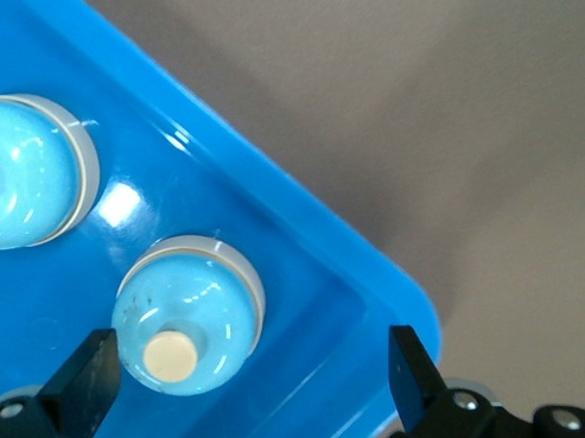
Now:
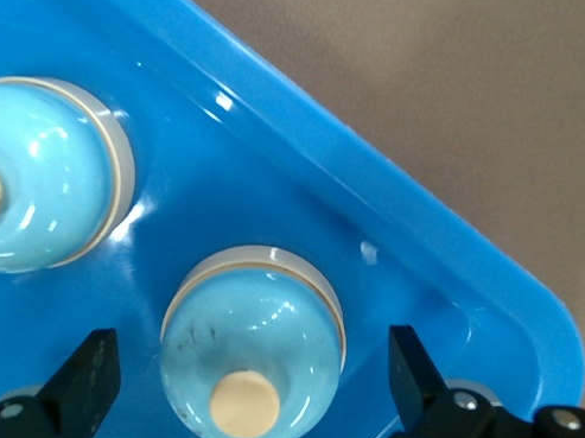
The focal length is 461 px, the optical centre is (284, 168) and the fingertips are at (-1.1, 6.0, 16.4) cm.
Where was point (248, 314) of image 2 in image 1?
[181, 289]
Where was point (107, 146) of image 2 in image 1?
[75, 152]
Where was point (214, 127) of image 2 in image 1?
[163, 141]
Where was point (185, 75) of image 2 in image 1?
[140, 101]
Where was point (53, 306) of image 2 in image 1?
[33, 277]
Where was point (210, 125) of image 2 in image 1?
[160, 139]
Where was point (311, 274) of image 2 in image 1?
[237, 261]
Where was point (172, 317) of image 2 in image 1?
[123, 288]
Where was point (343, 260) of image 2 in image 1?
[267, 251]
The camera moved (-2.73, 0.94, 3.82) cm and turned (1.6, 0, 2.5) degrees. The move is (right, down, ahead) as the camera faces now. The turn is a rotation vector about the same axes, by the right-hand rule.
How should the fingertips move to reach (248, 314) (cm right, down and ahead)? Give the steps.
Match in image 1: (181, 289)
Lens distortion: small
Corrected for the turn = (181, 289) rotated by (-1.6, 0, -2.5) degrees = (186, 307)
Shift in x = 186 − 248 = -62 px
Pixels from centre = 186 − 284 = -98 px
Depth = (focal length × move right − pixels from centre × move ahead) / shift = (461 × (-2.73) − (-98) × 3.82) / (-62) = (-1258.53 − (-374.36)) / (-62) = -884.17 / (-62) = 14.3 cm
Right of the camera = (x − centre x) × depth / focal length = (248 − 284) × 14.3 / 461 = -1.1 cm
Down from the camera = (y − centre y) × depth / focal length = (314 − 168) × 14.3 / 461 = 4.5 cm
Offset = (right, down, depth) − fingertips = (-1.1, 4.5, 14.3) − (-1.1, 6.0, 16.4) = (0.0, -1.5, -2.1) cm
Between the fingers? maybe
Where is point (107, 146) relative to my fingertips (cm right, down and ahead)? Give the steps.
Match in image 1: (75, 152)
Lens distortion: small
Corrected for the turn = (75, 152) rotated by (-1.6, 0, -2.5) degrees = (75, 174)
Shift in x = 75 − 107 = -32 px
Pixels from centre = 75 − 284 = -209 px
Depth = (focal length × move right − pixels from centre × move ahead) / shift = (461 × (-2.73) − (-209) × 3.82) / (-32) = (-1258.53 − (-798.38)) / (-32) = -460.15 / (-32) = 14.4 cm
Right of the camera = (x − centre x) × depth / focal length = (107 − 284) × 14.4 / 461 = -5.5 cm
Down from the camera = (y − centre y) × depth / focal length = (146 − 168) × 14.4 / 461 = -0.7 cm
Offset = (right, down, depth) − fingertips = (-5.5, -0.7, 14.4) − (-1.1, 6.0, 16.4) = (-4.4, -6.7, -2.0) cm
Between the fingers? no
